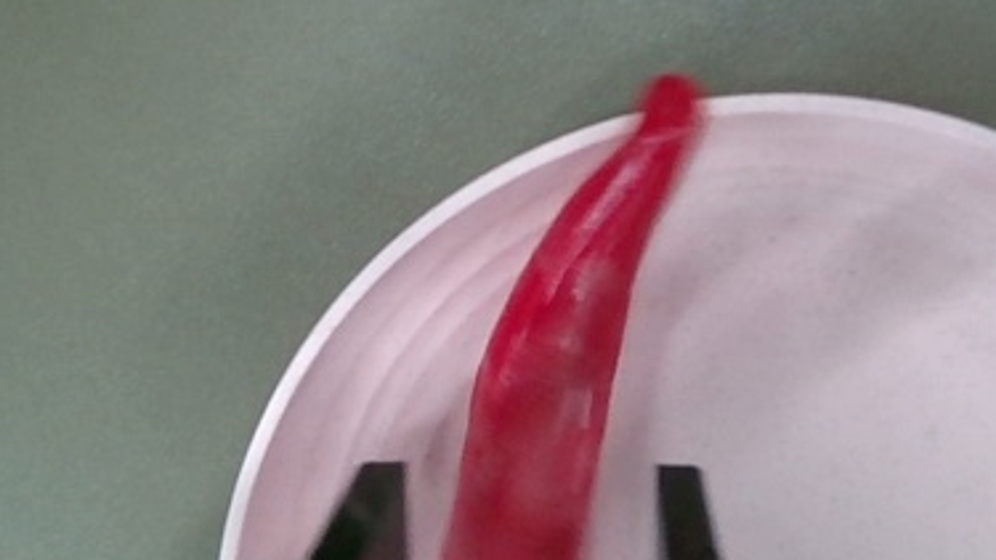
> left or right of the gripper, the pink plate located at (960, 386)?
right
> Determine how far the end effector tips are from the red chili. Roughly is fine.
about 3 centimeters
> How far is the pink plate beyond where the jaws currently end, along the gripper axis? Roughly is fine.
about 3 centimeters
